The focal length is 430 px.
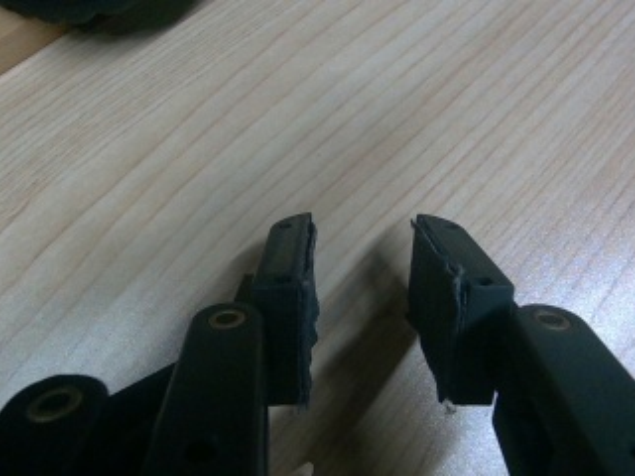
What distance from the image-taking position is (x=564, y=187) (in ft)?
0.393

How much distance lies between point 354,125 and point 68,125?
8.4cm

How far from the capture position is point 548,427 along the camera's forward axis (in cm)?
5.4

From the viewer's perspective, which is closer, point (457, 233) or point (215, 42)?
point (457, 233)

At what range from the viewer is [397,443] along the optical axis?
0.099 m

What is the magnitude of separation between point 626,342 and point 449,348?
0.209 ft

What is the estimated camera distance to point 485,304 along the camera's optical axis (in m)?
0.070

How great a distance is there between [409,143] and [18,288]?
0.112 metres

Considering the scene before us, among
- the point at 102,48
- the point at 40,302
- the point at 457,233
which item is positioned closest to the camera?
the point at 457,233

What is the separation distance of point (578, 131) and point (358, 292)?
3.23 inches

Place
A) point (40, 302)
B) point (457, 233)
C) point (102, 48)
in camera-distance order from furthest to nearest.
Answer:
point (102, 48)
point (40, 302)
point (457, 233)

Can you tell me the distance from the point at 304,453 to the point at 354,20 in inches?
5.00

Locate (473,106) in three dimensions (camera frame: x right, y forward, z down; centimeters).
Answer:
(4.7, 12.8, -4.0)

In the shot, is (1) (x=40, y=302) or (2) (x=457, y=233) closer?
(2) (x=457, y=233)

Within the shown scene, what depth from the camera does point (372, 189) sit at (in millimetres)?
120

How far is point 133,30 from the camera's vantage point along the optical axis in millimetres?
138

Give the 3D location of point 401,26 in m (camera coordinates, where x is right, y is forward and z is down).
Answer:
(0.027, 0.138, -0.068)

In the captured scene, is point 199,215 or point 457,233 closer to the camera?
point 457,233

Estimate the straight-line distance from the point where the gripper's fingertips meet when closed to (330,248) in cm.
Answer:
0.9

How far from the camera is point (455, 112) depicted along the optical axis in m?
0.128

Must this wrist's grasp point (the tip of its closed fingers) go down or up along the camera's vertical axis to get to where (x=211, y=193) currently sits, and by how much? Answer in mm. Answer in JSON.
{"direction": "up", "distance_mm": 20}

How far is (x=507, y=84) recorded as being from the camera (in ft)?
0.429

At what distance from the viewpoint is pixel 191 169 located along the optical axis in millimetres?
122

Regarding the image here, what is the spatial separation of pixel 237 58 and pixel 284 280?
0.089 meters

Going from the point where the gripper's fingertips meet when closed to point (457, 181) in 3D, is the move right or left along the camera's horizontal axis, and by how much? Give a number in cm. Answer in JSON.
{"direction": "right", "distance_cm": 2.8}

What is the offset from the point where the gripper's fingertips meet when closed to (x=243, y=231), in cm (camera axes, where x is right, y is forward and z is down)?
(-3.1, 0.2, -0.9)

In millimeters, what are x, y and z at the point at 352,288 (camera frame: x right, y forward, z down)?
(9, 111, 13)
